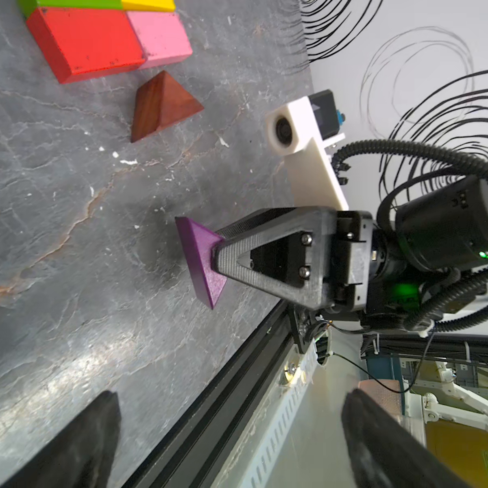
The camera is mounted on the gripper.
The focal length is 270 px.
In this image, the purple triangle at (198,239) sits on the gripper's left.
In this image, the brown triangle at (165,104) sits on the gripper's left.
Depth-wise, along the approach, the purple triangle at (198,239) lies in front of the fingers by 8.4 centimetres.
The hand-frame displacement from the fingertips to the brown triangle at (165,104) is 4.1 centimetres left, 8.5 centimetres up and 13.5 centimetres forward.
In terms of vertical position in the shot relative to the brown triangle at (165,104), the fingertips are further down.
